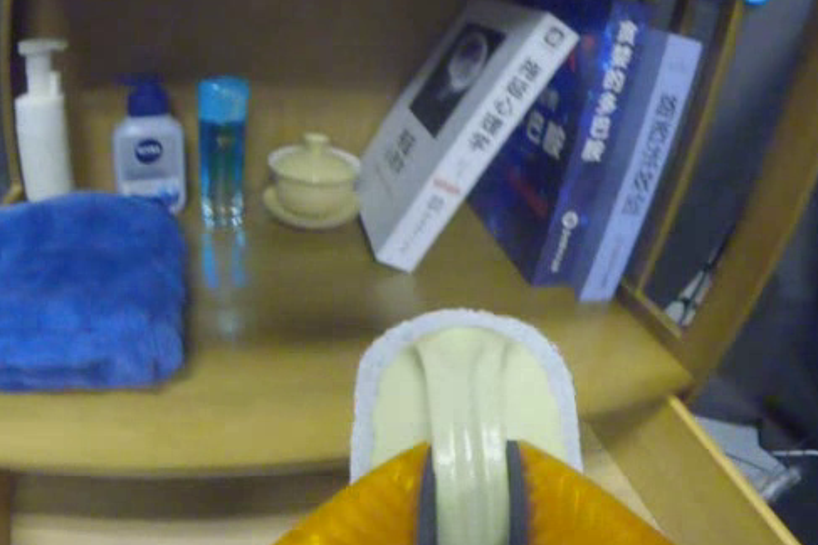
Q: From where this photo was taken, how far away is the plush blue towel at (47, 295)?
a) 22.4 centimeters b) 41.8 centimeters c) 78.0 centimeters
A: a
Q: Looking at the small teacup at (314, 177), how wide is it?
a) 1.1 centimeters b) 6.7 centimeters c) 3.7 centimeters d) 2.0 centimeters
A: b
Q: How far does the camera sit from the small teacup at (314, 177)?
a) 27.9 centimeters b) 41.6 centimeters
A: b
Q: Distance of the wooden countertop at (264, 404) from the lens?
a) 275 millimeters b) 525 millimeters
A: a
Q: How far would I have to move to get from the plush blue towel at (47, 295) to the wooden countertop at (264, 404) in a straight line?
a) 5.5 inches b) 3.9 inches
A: a
